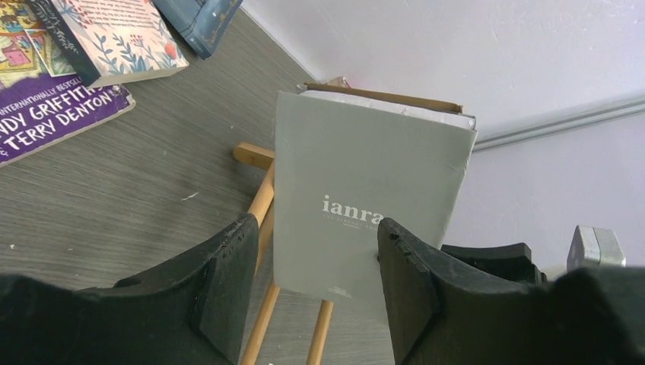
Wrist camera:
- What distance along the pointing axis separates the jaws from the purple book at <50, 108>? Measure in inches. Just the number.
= 5.2
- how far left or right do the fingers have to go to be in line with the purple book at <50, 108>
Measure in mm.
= 216 left
